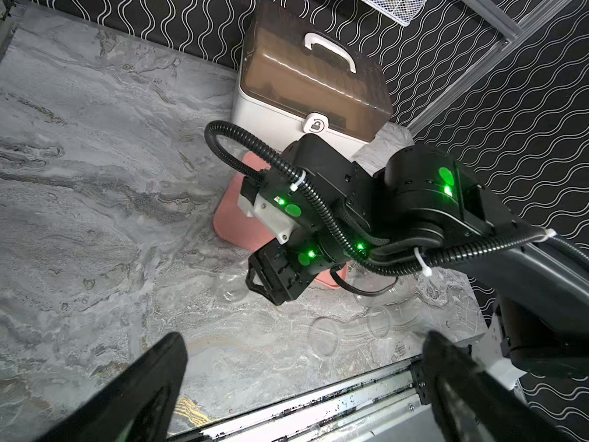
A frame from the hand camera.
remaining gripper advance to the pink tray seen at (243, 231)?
about 35.3 centimeters

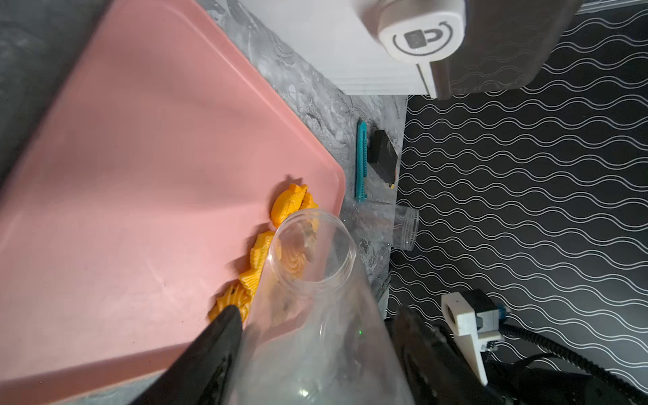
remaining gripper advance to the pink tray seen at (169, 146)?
about 8.3 centimeters

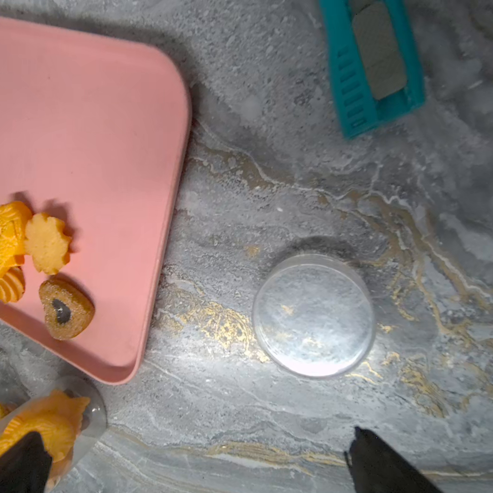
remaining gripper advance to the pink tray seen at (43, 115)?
about 18.9 centimeters

